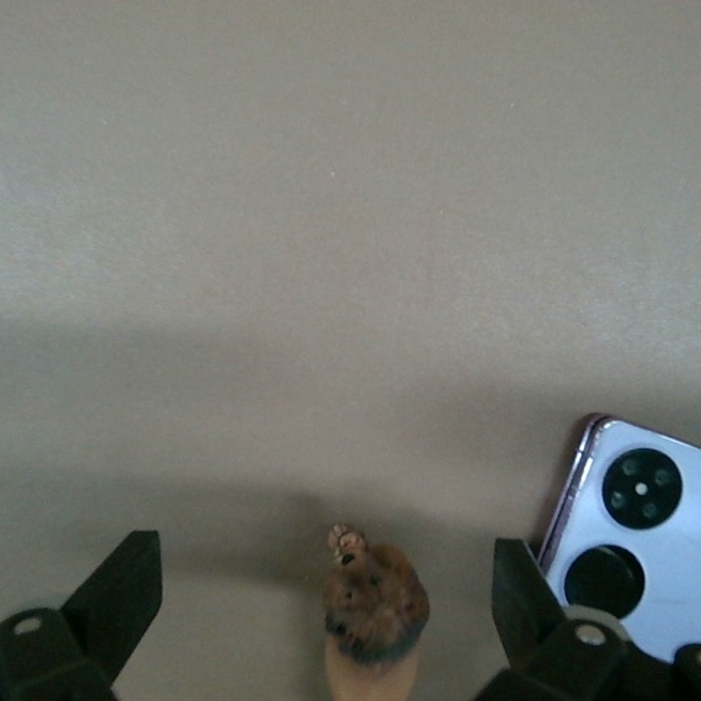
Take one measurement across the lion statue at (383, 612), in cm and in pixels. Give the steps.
Actual span ~ 3.0 cm
Edge pixels: (324, 612), (430, 612)
Apparent span = 430 - 324 = 106 px
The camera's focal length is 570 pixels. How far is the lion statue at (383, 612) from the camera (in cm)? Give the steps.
Depth = focal length * actual span / apparent span = 570 * 3.0 / 106 = 16.1 cm
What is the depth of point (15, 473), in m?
0.219
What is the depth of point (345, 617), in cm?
15.9
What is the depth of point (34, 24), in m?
0.214
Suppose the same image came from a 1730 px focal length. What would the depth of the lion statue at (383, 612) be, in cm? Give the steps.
Depth = focal length * actual span / apparent span = 1730 * 3.0 / 106 = 49.0 cm
